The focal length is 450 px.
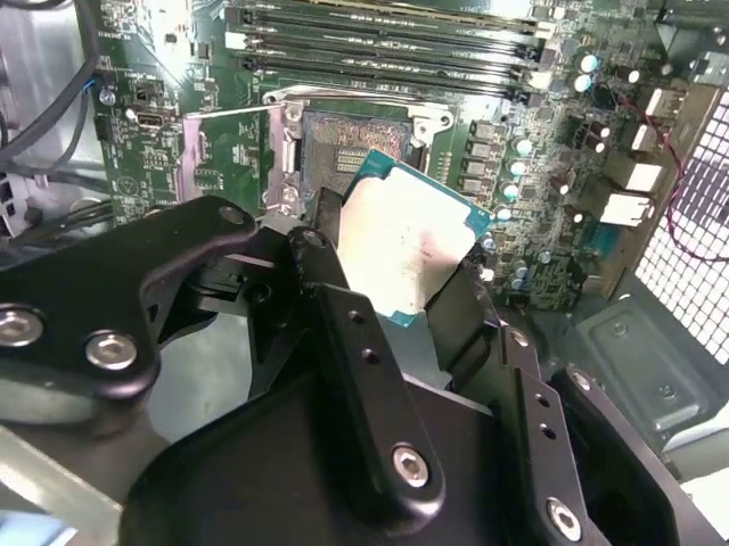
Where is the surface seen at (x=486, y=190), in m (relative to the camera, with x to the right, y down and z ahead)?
(0.074, -0.048, 0.267)

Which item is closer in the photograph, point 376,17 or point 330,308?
point 330,308

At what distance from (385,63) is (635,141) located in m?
0.14

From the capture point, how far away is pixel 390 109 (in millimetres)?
242

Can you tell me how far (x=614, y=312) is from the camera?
0.25 m

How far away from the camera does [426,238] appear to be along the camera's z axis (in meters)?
0.14

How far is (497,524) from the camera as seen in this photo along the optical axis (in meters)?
0.07

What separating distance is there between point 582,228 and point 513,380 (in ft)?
0.71

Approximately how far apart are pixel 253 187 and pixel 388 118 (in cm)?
8.9

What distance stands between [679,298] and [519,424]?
185mm

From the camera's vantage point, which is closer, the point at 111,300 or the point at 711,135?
the point at 111,300

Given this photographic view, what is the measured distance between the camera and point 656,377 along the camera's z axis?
207mm

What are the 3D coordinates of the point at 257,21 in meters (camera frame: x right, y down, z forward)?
(-0.051, -0.121, 0.216)

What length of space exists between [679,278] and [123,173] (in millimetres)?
305

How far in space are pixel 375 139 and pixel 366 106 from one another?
0.02 meters

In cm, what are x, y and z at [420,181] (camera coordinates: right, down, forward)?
(1.7, -2.6, 13.3)

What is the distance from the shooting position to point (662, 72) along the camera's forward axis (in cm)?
22.2

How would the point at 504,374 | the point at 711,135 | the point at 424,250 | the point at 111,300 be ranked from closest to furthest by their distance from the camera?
1. the point at 111,300
2. the point at 504,374
3. the point at 424,250
4. the point at 711,135

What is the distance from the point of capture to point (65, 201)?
289mm

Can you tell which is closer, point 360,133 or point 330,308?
point 330,308

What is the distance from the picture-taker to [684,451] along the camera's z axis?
181mm

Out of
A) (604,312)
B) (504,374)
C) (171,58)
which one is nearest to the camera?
(504,374)

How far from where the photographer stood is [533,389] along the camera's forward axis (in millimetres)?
95
